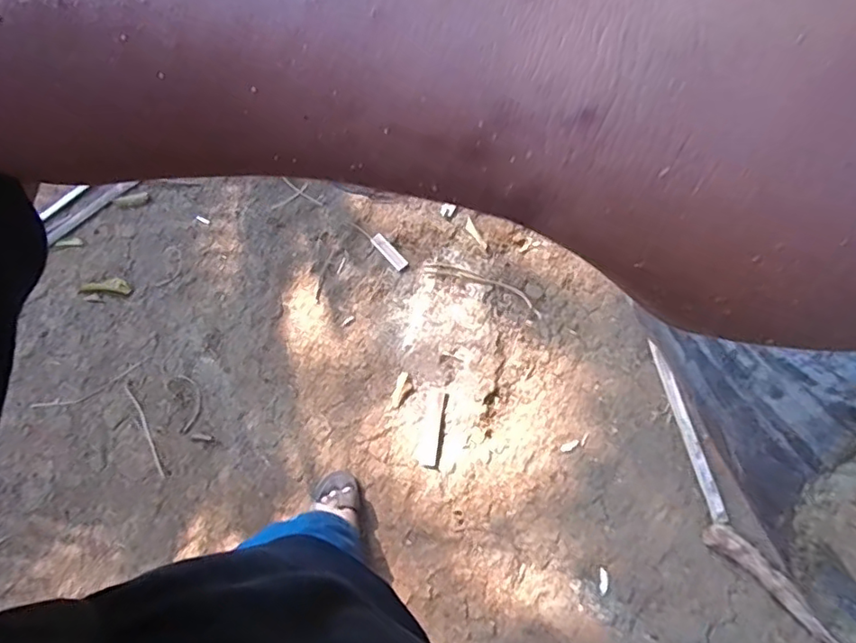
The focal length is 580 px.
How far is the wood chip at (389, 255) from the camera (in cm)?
154.6
